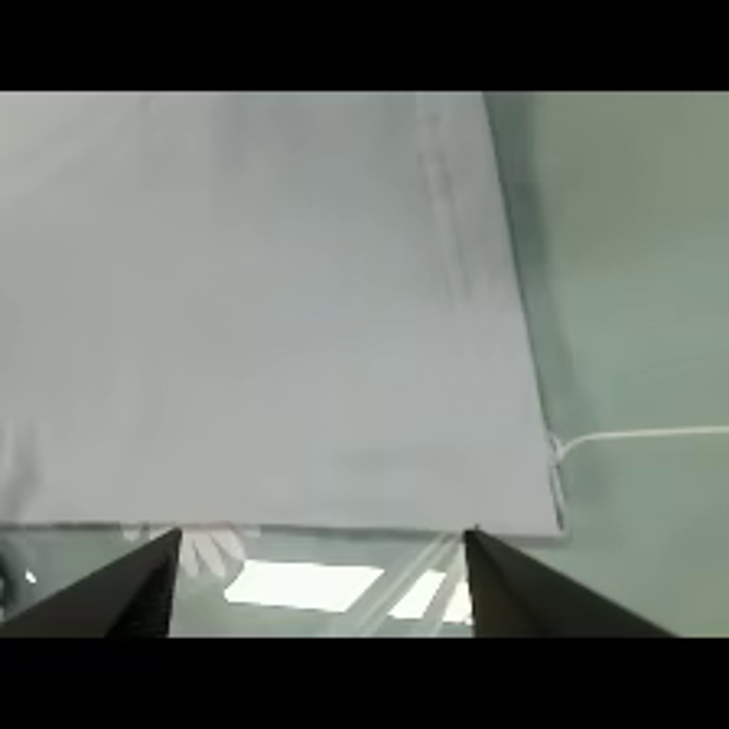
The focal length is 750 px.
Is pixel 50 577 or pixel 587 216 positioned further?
pixel 50 577

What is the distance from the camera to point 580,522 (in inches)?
9.87

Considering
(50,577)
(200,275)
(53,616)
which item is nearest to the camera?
(53,616)

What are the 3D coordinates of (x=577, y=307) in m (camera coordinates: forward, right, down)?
(0.226, 0.079, -0.029)

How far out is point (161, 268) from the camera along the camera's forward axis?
32.0 cm

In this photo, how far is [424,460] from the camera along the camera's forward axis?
278 millimetres

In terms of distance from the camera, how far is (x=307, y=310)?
284 millimetres

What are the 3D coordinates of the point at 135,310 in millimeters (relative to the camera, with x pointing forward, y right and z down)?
(339, -83, -43)

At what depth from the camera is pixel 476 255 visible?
0.238 meters

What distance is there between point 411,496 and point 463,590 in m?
0.042

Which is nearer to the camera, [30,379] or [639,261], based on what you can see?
[639,261]

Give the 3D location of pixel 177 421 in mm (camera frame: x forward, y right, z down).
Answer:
(351, -65, 8)

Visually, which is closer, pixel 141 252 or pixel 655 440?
pixel 655 440

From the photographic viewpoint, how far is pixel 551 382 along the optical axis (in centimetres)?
23.9

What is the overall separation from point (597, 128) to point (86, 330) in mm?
251

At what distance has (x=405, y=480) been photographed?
0.286 meters

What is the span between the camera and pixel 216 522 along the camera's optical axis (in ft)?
1.184

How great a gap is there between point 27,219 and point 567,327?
26.0 centimetres

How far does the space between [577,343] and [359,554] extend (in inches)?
5.25

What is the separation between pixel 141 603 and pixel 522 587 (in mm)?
82

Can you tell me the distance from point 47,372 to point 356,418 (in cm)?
19.3

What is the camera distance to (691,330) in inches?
8.28

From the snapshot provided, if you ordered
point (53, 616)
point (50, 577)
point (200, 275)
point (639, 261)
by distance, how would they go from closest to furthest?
point (53, 616) → point (639, 261) → point (200, 275) → point (50, 577)
